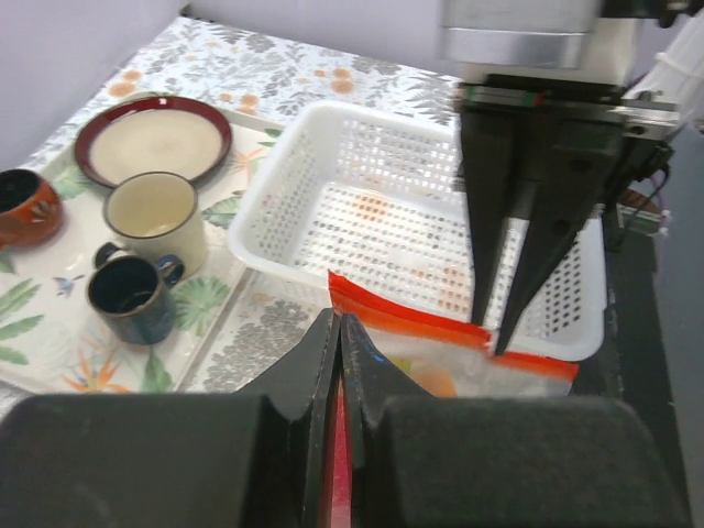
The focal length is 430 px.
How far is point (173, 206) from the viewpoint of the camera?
0.448 meters

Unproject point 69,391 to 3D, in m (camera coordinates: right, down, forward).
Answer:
(-0.258, 0.116, 0.403)

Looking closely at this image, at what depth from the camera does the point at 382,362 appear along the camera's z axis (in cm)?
9.7

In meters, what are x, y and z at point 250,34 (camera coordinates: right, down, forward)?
(-0.176, -0.441, 0.809)

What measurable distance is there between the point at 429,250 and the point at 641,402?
0.276 meters

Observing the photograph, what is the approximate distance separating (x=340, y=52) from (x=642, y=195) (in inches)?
22.07

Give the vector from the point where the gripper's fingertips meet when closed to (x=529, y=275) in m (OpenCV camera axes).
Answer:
(0.087, -0.015, 0.048)

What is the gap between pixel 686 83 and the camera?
1.432 ft

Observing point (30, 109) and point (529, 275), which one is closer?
point (529, 275)

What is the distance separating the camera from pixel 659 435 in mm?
427

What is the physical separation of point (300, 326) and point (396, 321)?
0.989ft

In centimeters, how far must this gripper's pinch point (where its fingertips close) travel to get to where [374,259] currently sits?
37.3

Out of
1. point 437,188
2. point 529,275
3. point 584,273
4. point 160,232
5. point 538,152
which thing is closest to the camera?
point 538,152

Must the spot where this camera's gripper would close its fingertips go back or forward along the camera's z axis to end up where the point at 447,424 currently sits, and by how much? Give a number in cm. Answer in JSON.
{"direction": "back", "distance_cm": 11.7}

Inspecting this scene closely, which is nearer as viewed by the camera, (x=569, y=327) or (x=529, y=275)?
(x=529, y=275)

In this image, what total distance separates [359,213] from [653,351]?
0.378 meters

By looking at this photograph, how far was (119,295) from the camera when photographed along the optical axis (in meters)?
0.407

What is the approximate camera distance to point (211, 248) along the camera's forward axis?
20.02 inches

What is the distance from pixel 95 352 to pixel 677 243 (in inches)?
28.86

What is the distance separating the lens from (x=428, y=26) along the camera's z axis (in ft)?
2.501

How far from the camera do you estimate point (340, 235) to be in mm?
538

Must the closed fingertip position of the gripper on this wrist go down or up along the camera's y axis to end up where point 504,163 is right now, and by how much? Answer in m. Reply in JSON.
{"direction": "up", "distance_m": 0.060}

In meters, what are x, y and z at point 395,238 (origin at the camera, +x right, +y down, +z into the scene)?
(0.065, -0.037, 0.541)

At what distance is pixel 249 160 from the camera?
0.600 m

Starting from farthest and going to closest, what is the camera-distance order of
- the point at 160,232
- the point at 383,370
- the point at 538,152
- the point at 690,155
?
the point at 690,155 > the point at 160,232 > the point at 538,152 > the point at 383,370

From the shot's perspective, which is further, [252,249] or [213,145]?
[213,145]

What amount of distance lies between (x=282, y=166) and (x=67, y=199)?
28.5cm
